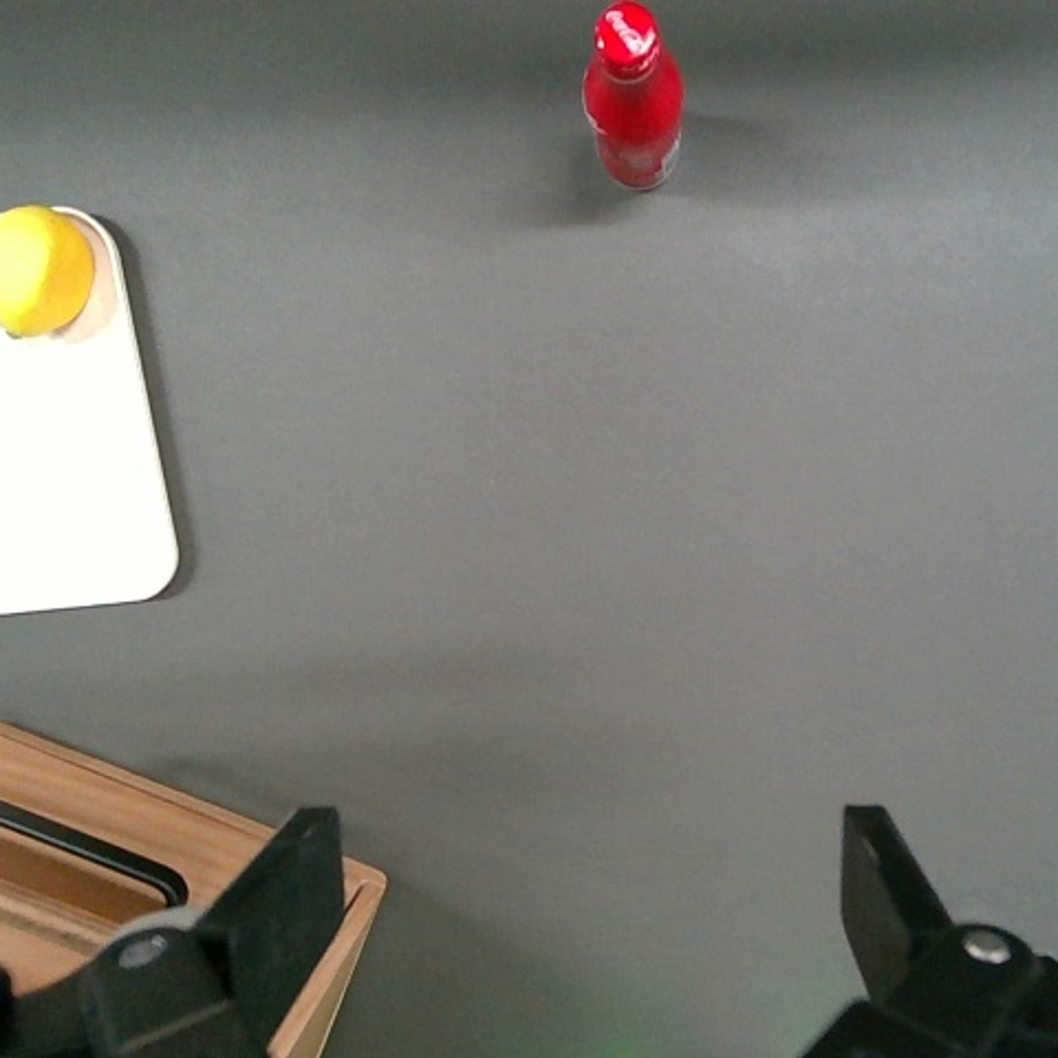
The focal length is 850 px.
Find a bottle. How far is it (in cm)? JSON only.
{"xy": [633, 89], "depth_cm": 39.9}
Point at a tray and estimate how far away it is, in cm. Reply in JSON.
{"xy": [45, 508], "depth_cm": 58.1}
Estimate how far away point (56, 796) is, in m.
0.56
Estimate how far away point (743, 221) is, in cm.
54.6
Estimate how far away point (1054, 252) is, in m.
0.55
